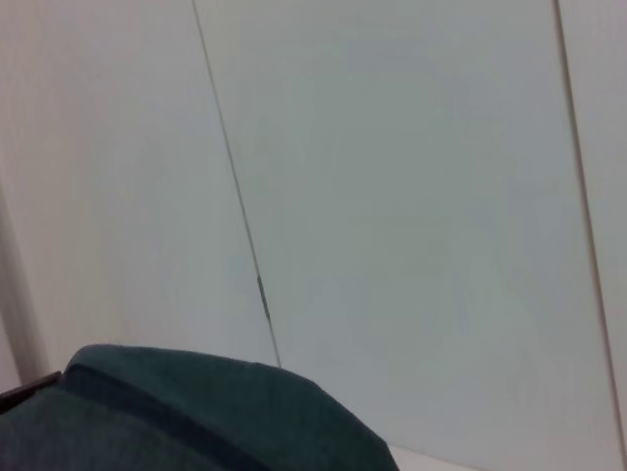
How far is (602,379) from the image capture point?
19.45 inches

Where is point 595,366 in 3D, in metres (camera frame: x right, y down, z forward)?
(0.187, 0.087, 0.496)

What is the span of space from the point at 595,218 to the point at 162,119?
511mm

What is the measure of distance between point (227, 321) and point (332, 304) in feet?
0.640

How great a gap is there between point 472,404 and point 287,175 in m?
0.260

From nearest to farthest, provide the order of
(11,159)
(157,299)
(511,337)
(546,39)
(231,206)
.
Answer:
1. (546,39)
2. (511,337)
3. (231,206)
4. (157,299)
5. (11,159)

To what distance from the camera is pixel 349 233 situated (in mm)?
650

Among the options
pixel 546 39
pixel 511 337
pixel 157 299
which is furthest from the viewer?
pixel 157 299

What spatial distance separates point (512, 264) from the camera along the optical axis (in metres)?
0.526

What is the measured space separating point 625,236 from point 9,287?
1159 mm

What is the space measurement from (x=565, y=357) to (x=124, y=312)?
69.5 centimetres

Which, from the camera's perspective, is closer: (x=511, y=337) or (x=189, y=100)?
(x=511, y=337)

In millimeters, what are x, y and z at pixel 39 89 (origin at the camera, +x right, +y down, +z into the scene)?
(-370, -198, 1057)

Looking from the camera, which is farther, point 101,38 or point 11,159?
point 11,159

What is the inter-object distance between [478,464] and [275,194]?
0.986ft

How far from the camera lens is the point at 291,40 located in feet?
2.091

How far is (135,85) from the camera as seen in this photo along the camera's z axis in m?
0.857

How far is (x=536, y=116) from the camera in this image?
0.478 metres

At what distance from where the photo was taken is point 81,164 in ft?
3.353

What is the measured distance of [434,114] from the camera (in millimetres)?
542

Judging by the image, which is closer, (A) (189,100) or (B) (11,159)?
(A) (189,100)

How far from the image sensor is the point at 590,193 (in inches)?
18.27

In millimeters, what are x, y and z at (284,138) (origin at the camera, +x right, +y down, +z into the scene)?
(-26, -88, 681)
